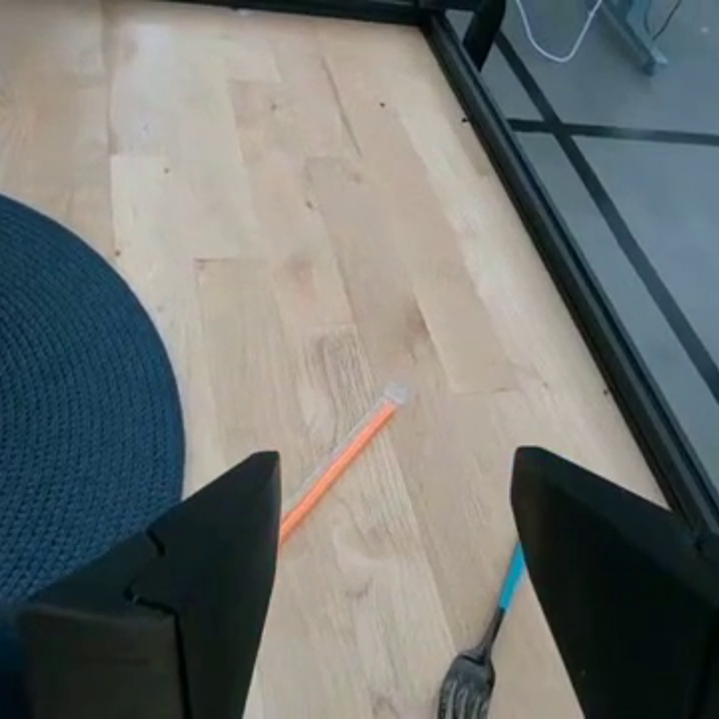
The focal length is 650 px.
### If the photo is revealed on screen with an upward wipe, which of the orange stick seen at (338, 468) or the blue fork seen at (488, 644) shows up first?
[a] the orange stick
[b] the blue fork
[b]

### If you read the image row by row starting at the bottom edge, which of the orange stick seen at (338, 468) or the blue fork seen at (488, 644) comes up first?
[a] the orange stick
[b] the blue fork
[b]

### If this photo were mirrored horizontally, would the blue fork seen at (488, 644) appear to the right or left of the orange stick seen at (338, 468)?
[a] left
[b] right
[a]

### If a robot used the orange stick seen at (338, 468)'s position as its estimate of where the blue fork seen at (488, 644) is, which way would that estimate be off in the image, left or right?
[a] right
[b] left
[b]

